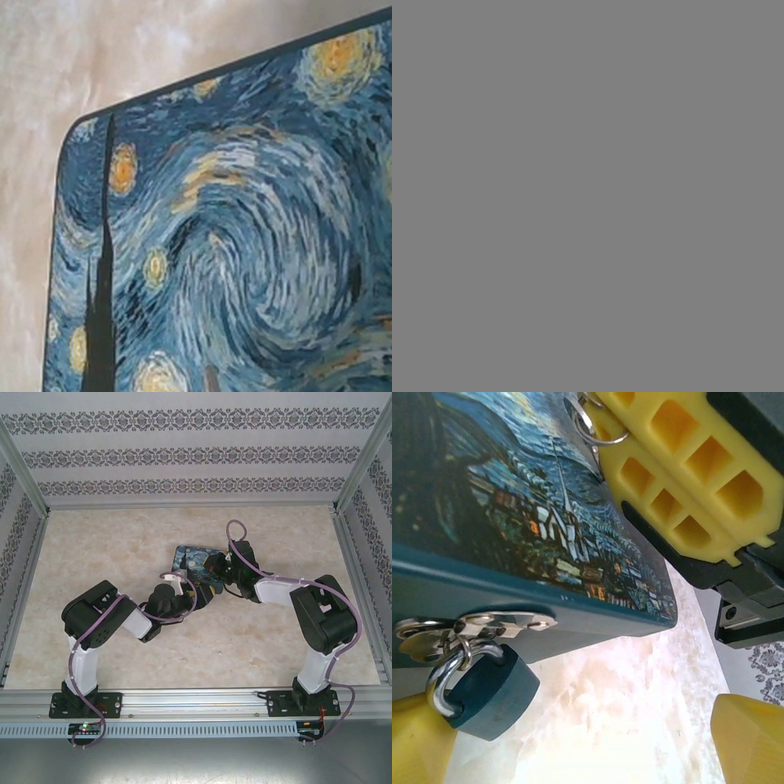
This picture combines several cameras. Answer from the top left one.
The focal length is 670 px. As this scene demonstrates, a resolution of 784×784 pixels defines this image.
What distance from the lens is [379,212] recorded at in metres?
0.095

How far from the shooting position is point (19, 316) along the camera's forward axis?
0.410 metres

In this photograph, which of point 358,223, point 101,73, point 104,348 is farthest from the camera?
point 101,73

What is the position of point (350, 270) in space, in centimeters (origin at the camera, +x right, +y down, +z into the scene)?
(2.3, 1.1, 9.8)

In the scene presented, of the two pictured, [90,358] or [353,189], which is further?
[90,358]

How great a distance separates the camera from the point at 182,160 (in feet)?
0.451

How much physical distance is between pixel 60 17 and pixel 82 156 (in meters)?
0.258

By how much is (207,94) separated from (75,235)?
5.8cm

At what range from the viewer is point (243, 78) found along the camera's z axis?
4.93 inches

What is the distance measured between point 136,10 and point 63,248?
0.182 metres

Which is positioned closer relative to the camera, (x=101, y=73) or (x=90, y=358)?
(x=90, y=358)

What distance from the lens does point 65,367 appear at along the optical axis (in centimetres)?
16.7

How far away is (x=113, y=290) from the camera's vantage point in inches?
6.02

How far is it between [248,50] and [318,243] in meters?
0.157

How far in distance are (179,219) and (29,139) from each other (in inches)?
12.33

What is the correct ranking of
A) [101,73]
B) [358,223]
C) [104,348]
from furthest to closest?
[101,73] → [104,348] → [358,223]

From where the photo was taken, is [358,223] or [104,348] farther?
[104,348]

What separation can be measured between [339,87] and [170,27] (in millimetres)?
205

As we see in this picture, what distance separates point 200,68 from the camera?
273 millimetres

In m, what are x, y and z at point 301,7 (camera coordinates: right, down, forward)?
(0.036, -0.064, 0.226)

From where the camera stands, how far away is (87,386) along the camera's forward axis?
0.514 feet

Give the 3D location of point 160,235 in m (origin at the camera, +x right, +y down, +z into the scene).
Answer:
(-0.007, 0.008, 0.140)

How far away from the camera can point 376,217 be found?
0.096 m
